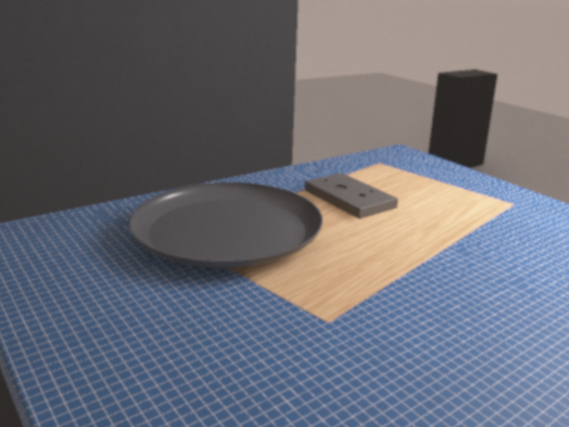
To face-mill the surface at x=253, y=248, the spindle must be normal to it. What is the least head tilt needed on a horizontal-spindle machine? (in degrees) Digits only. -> 90
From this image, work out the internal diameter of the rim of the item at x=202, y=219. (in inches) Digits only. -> 8
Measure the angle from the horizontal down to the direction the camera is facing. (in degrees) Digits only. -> 24
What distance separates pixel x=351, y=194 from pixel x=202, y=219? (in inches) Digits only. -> 8
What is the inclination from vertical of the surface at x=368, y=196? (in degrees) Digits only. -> 89
